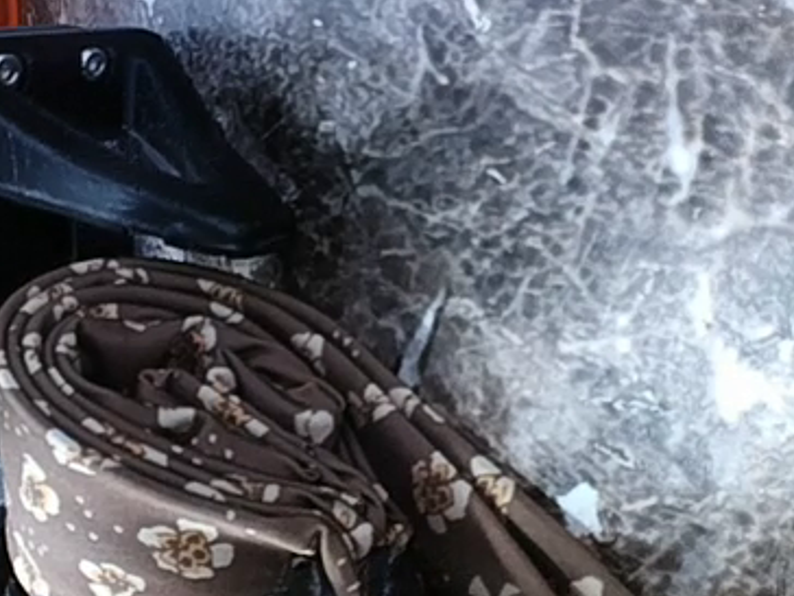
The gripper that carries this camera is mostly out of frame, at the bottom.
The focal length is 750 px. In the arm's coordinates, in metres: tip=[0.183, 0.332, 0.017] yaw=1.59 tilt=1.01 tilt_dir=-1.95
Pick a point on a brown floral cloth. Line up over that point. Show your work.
Brown floral cloth: at (199, 435)
Where the gripper would land: (348, 581)
Error right in the picture ≈ -0.012 m
Error up in the picture ≈ 0.021 m
Picture right, in the arm's axes = (cos(yaw), sin(yaw)) = (cos(1.59), sin(1.59)) = (-0.019, 1.000)
Picture up, in the arm's axes = (-sin(yaw), cos(yaw)) = (-1.000, -0.019)
Move = error right × picture right + error up × picture up = -0.012 × (-0.019, 1.000) + 0.021 × (-1.000, -0.019) = (-0.021, -0.012) m
Goal = tip + move = (0.183, 0.332) + (-0.021, -0.012) = (0.162, 0.320) m
Length of the move = √((-0.021)² + (-0.012)²) = 0.024 m
Lined up before the move (within 0.02 m)? 0.024 ≥ 0.02, so no
